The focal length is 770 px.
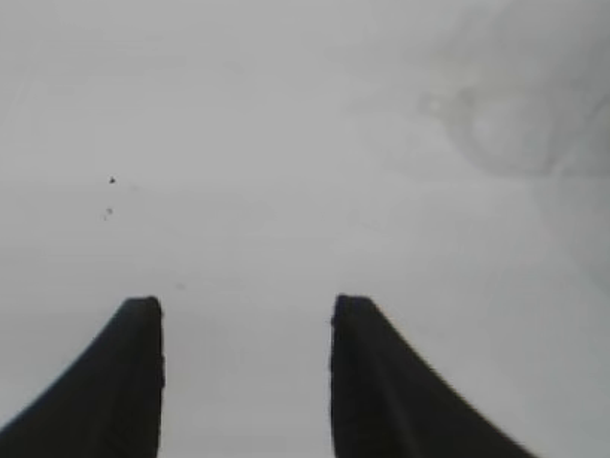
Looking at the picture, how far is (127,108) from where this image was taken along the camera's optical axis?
437 mm

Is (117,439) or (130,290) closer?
(117,439)

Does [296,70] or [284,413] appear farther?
[296,70]

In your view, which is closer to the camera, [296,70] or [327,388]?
[327,388]

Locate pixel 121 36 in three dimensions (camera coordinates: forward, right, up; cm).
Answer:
(46.5, -11.3, 11.9)

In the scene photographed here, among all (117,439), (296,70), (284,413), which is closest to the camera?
(117,439)

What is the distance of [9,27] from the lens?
1.507ft

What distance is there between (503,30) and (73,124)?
26.9 cm

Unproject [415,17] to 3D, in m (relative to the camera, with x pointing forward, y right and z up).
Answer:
(0.489, 0.070, 0.135)

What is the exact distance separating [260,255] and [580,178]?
18.1 cm

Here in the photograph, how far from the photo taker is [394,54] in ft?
1.552

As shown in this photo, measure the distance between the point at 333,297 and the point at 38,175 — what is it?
0.173m

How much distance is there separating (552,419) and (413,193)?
13.0cm

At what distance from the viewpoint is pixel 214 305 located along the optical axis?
0.384m

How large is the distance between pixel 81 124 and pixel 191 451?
0.192 m

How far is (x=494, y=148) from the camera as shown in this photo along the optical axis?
1.450 ft

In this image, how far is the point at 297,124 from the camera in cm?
44.1

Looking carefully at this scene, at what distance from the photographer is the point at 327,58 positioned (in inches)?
18.45

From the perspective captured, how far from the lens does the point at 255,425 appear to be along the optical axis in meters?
0.359

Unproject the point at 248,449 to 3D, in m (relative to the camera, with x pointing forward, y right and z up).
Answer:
(0.355, -0.026, -0.099)

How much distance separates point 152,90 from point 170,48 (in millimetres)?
35

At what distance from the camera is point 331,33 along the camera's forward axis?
0.481m

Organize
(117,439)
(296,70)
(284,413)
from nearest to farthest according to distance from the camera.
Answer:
(117,439), (284,413), (296,70)
